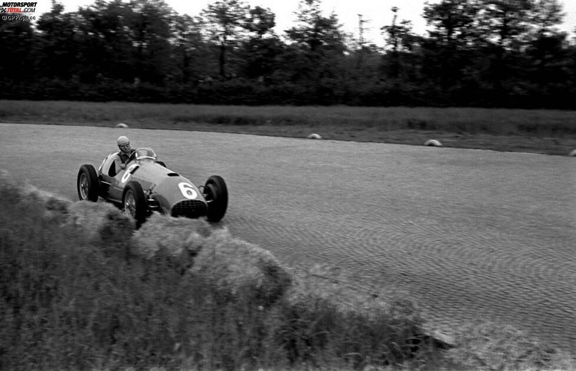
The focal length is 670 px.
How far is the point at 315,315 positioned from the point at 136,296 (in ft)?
4.71

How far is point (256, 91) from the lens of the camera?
45625 mm

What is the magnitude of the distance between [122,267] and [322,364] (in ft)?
7.96

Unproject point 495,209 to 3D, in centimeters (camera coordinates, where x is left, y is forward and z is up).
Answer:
(-324, 1040, -37)

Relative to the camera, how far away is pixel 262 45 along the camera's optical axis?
56.2 metres

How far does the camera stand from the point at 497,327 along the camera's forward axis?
498 cm

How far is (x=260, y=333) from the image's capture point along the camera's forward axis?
4.65 m

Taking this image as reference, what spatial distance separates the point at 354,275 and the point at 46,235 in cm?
326

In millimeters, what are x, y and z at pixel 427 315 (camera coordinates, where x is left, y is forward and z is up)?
(-1173, 5590, -1089)

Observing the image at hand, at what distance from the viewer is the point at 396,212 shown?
10125 millimetres

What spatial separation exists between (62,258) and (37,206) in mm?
2983

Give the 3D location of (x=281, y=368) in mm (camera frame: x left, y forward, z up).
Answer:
(43, 4207, -1154)

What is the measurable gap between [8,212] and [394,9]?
164ft

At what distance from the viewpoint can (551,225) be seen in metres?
9.16

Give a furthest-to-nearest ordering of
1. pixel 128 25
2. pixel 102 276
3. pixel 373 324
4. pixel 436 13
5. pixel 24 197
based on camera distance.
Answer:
pixel 128 25 → pixel 436 13 → pixel 24 197 → pixel 102 276 → pixel 373 324

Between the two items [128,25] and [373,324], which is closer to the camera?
[373,324]

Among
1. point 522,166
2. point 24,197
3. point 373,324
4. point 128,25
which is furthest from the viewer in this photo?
point 128,25

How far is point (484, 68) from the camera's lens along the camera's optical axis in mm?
47188

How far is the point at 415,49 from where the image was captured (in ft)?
172

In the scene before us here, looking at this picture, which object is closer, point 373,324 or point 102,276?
point 373,324

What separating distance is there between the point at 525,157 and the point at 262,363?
47.5 ft

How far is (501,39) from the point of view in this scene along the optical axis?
48250 millimetres
